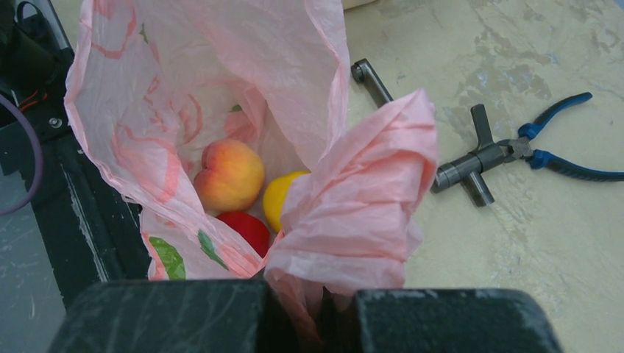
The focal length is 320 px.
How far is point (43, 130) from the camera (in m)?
0.404
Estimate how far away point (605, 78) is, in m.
0.418
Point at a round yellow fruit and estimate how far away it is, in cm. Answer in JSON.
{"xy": [276, 191], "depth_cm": 32.4}
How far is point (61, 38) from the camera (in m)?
0.451
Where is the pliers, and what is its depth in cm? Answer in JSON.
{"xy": [540, 158], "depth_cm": 36.9}
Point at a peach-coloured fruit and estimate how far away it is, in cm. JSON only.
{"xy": [228, 183], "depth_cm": 31.6}
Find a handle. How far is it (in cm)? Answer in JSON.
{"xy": [529, 129], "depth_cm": 37.8}
